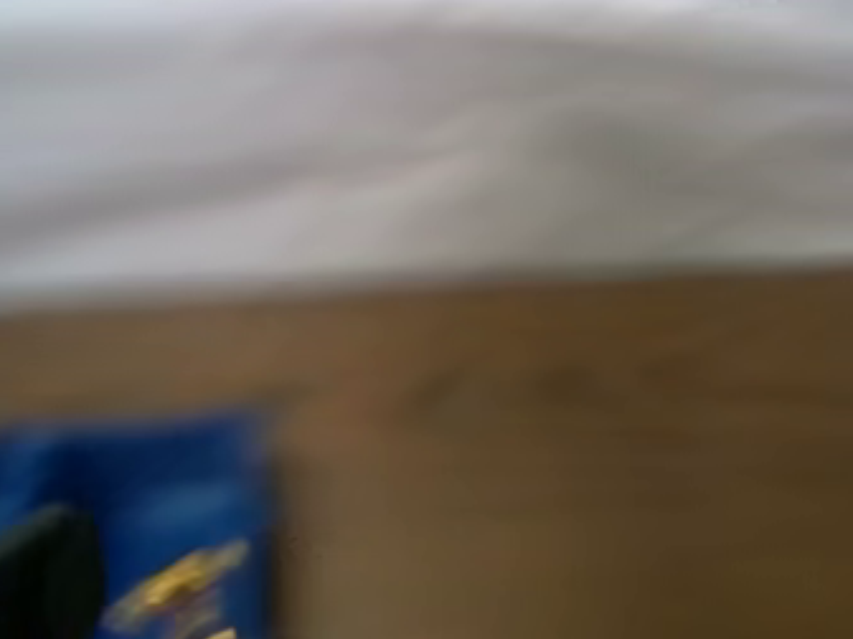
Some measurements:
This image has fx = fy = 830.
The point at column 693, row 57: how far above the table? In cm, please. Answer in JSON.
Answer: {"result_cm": 19.7}
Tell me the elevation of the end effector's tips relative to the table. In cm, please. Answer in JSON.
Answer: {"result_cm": 35.0}
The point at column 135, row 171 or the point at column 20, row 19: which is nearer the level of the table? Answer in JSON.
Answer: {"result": "point at column 135, row 171"}
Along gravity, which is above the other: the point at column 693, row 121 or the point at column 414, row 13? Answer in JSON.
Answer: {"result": "point at column 414, row 13"}
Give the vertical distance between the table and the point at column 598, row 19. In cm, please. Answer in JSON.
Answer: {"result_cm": 21.8}
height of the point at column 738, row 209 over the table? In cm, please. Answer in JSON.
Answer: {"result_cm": 7.5}
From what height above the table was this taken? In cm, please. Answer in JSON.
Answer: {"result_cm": 44.9}
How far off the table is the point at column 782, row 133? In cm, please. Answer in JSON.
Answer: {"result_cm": 14.4}
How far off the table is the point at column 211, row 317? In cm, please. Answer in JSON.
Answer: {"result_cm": 0.0}
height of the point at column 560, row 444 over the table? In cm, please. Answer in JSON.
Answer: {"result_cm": 0.0}
